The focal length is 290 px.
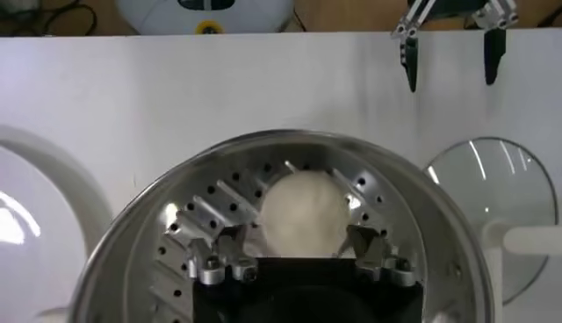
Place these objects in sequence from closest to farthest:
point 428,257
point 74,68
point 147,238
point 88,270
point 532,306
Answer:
point 88,270
point 147,238
point 428,257
point 74,68
point 532,306

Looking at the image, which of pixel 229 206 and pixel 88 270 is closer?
pixel 88 270

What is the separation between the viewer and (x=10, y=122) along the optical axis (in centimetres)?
34.8

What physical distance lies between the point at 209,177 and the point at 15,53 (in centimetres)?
31.3

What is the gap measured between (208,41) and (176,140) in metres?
0.139

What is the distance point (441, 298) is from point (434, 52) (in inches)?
13.93

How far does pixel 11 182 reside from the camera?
0.340 metres

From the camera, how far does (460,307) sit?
0.236m

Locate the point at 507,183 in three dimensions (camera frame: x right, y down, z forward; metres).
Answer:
(0.371, 0.033, 0.472)

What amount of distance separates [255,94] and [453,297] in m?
0.318

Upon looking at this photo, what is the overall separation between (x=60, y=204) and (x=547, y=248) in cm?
64.8

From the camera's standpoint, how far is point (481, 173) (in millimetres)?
463

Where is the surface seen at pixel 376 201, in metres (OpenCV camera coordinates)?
(0.086, 0.036, 0.268)

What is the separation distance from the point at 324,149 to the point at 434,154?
10.97 inches

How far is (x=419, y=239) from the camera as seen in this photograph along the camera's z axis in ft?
0.883

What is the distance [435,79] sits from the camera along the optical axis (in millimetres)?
440

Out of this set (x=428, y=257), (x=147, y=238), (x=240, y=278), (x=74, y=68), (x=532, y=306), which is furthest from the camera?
(x=532, y=306)

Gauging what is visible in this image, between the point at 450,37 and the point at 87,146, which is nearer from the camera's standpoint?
the point at 87,146

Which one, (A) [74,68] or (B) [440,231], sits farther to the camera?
(A) [74,68]

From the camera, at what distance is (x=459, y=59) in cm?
44.4

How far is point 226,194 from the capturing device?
24.9cm

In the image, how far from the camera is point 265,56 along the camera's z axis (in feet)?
1.294

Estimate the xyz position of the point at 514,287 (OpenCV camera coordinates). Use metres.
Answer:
(0.397, 0.215, 0.493)
